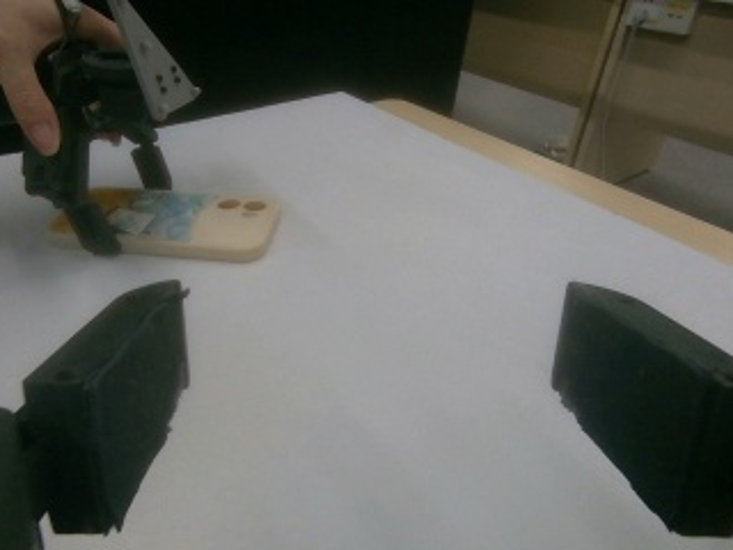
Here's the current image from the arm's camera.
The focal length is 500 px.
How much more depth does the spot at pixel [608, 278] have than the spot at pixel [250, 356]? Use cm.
The spot at pixel [608, 278] is 8.2 cm farther back.
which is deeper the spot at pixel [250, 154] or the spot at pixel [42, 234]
the spot at pixel [250, 154]
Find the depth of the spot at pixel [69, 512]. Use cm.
It's roughly 6.4 cm from the lens.
